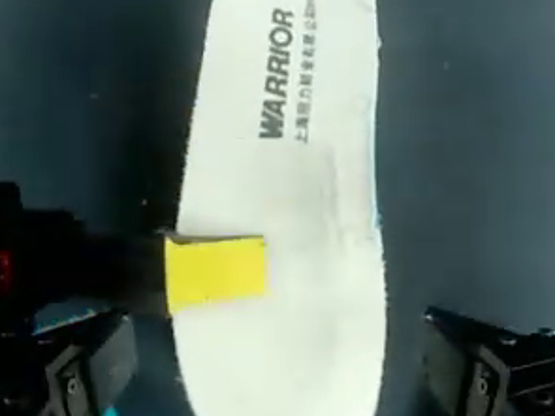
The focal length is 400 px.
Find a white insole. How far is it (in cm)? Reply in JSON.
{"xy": [283, 369], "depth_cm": 14.5}
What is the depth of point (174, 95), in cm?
28.8
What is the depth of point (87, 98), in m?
0.29
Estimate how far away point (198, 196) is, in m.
0.14
